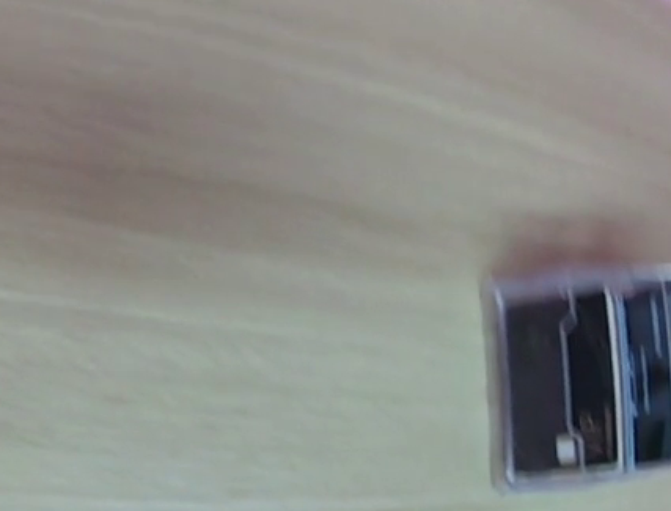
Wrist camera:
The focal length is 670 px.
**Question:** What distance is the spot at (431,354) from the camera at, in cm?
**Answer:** 30.9 centimetres

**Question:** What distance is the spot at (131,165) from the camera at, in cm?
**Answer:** 26.6 centimetres

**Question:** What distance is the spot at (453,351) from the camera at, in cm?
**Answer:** 31.6 centimetres

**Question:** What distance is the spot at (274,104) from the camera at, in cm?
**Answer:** 30.3 centimetres

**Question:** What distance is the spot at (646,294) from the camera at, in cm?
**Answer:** 30.3 centimetres

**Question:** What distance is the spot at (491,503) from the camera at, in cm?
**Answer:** 30.6 centimetres

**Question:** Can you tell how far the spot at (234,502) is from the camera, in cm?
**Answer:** 25.1 centimetres

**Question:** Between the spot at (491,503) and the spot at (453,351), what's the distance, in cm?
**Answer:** 8.0 centimetres

